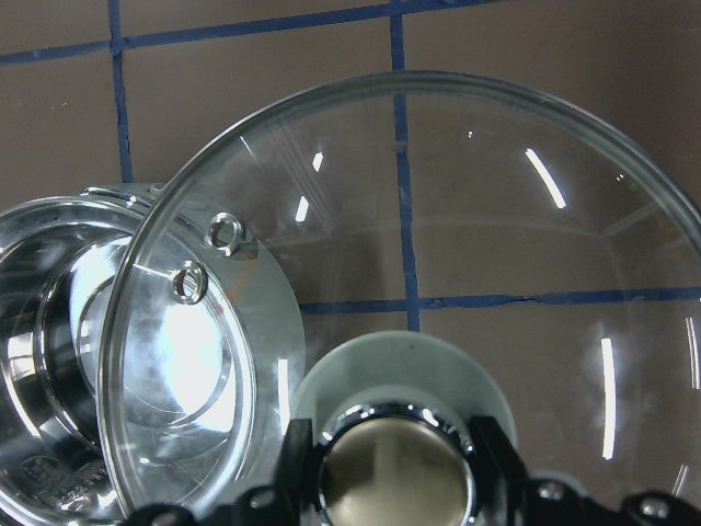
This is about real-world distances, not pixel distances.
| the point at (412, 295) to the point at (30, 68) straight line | 39 cm |
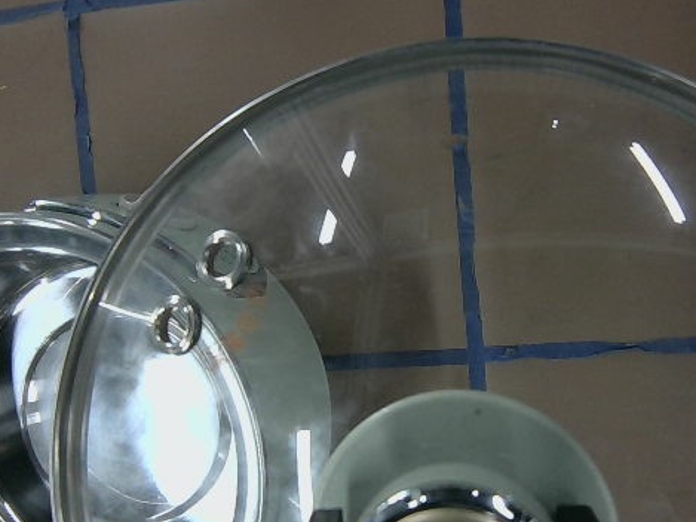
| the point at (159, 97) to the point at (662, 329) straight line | 34 cm |
